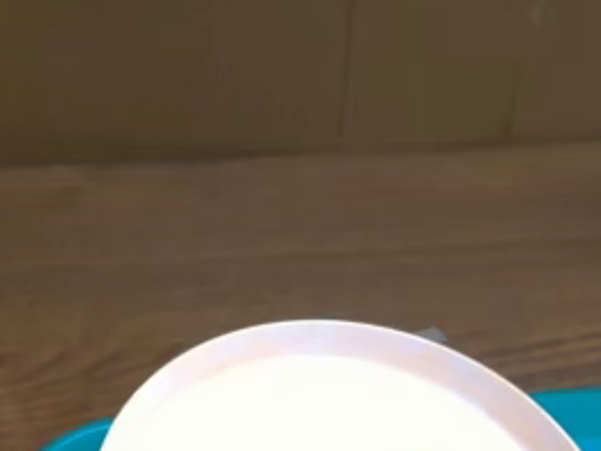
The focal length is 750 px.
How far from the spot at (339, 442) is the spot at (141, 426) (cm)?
8.3
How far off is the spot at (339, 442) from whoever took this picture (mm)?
314
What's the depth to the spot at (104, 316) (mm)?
410
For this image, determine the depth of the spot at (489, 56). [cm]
62.5
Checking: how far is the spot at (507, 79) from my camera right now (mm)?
639
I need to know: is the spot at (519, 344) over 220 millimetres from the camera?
yes
